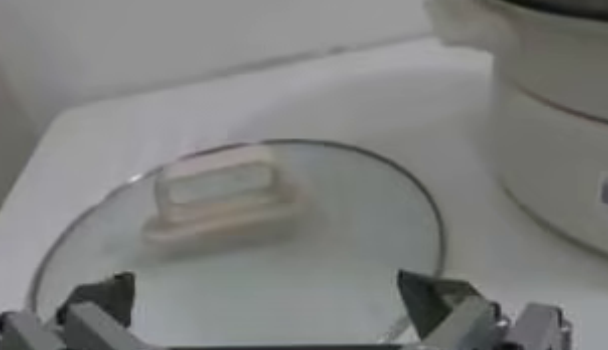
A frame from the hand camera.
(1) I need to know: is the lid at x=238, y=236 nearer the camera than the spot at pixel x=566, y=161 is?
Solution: nope
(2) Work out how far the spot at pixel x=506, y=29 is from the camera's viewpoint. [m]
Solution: It's roughly 0.375 m from the lens.
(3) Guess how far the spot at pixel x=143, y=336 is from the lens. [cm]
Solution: It's 39.6 cm away.
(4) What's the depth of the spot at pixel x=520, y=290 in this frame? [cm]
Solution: It's roughly 38.6 cm from the lens.
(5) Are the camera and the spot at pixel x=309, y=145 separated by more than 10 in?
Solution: yep
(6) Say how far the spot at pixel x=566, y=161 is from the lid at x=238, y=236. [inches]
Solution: roughly 8.5 in
